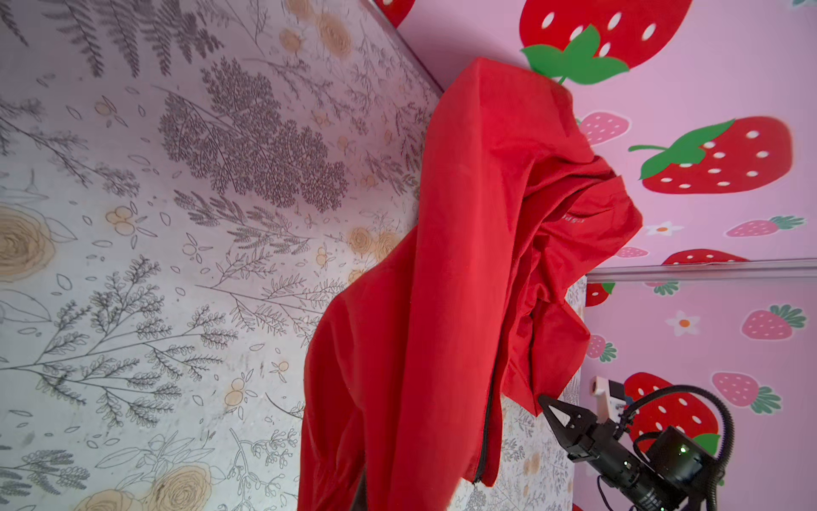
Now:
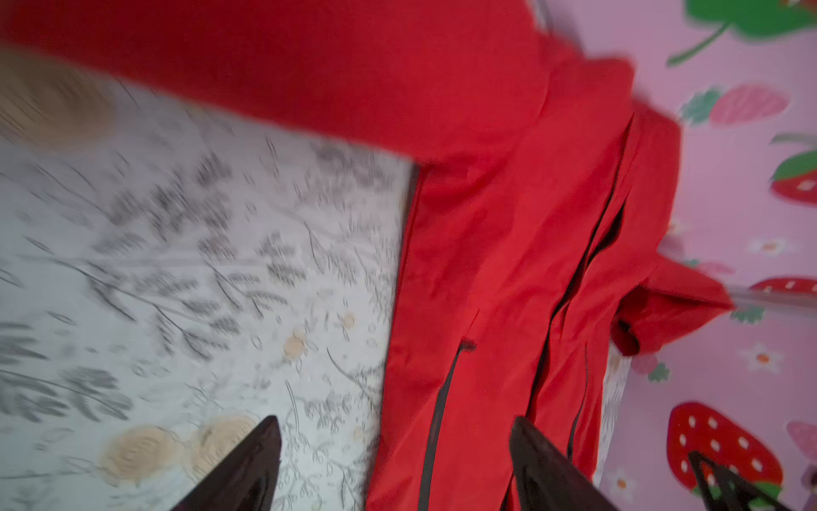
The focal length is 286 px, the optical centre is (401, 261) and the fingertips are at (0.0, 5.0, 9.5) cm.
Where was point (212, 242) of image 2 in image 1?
[147, 325]
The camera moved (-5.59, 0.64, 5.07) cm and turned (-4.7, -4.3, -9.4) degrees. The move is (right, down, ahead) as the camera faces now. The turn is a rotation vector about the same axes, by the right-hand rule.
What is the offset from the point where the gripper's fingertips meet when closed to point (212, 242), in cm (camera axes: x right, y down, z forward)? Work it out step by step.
In image 1: (147, 325)
Lens distortion: small
With the camera's turn undone = (147, 325) rotated by (4.7, 4.3, 9.4) degrees = (180, 260)
Shift in x = 180 - 212 = -32 px
Pixels from centre = 180 - 401 = -221 px
Depth = (focal length * move right - pixels from centre * move ahead) / shift = (286 * (-5.59) - (-221) * 5.07) / (-32) = (-1598.74 - (-1120.47)) / (-32) = -478.27 / (-32) = 14.9 cm
Right of the camera = (x - centre x) * depth / focal length = (212 - 401) * 14.9 / 286 = -9.8 cm
Down from the camera = (y - centre y) * depth / focal length = (242 - 261) * 14.9 / 286 = -1.0 cm
Offset = (right, down, depth) - fingertips = (-9.8, -1.0, 14.9) - (0.0, 5.0, 9.5) = (-9.8, -6.0, 5.4) cm
Is that point where the fingertips would close? no
